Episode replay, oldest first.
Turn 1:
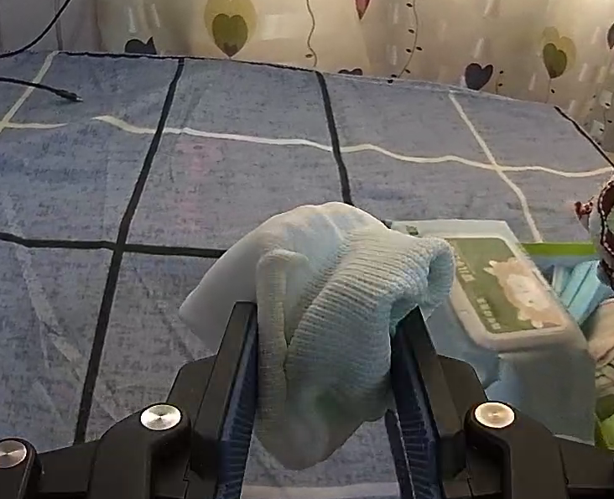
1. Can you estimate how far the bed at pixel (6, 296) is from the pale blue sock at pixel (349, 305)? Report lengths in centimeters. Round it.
27
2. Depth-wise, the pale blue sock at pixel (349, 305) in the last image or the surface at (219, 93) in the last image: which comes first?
pale blue sock at pixel (349, 305) in the last image
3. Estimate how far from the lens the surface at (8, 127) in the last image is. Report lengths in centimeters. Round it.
41
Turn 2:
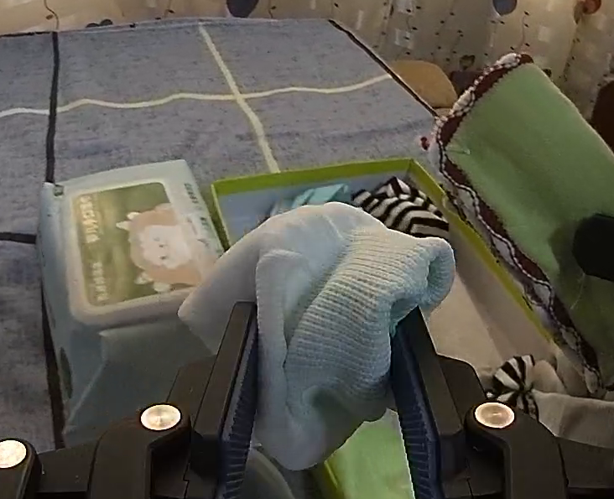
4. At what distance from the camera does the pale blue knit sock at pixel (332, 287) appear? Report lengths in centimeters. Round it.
11
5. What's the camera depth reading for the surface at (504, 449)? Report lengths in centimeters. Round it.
7
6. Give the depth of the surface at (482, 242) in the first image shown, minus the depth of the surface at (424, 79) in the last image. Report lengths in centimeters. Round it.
-34
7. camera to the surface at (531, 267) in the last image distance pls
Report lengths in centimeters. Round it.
15
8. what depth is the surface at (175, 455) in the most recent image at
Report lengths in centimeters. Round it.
8
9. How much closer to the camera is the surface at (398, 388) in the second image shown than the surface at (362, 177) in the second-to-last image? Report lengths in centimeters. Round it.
34
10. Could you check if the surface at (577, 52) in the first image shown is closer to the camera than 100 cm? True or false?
True
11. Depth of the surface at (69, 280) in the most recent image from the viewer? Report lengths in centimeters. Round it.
20
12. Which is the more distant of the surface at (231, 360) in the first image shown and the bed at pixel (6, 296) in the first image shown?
bed at pixel (6, 296) in the first image shown
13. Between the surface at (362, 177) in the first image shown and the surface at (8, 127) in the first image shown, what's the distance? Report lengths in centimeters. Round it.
33
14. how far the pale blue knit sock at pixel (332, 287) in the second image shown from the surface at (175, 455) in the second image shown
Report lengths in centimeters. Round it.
5
